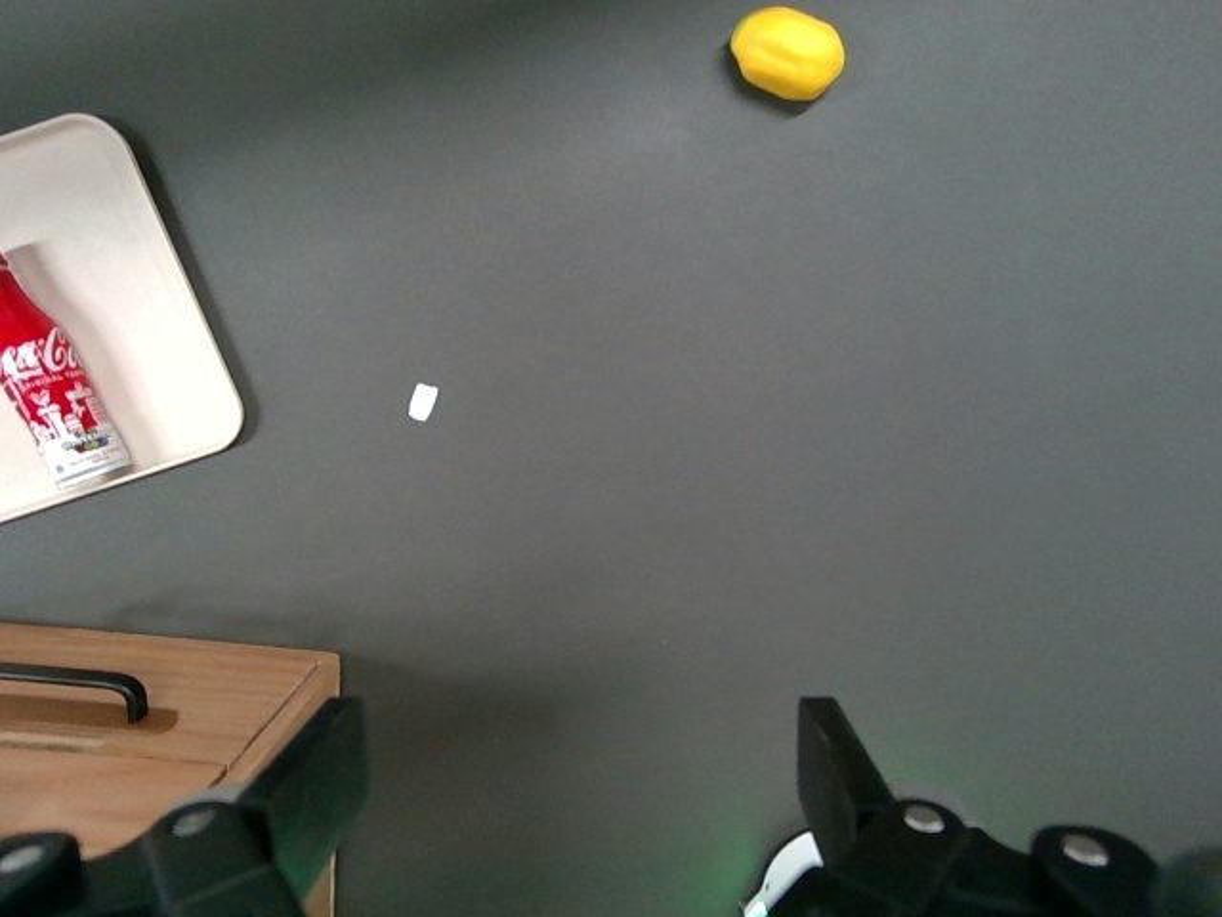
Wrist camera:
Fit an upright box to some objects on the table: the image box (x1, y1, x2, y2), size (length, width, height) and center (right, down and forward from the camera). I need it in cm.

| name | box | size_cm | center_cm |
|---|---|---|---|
| yellow lemon | [729, 6, 846, 101] | [8.0, 5.3, 4.4] | [12.6, -29.4, 53.7] |

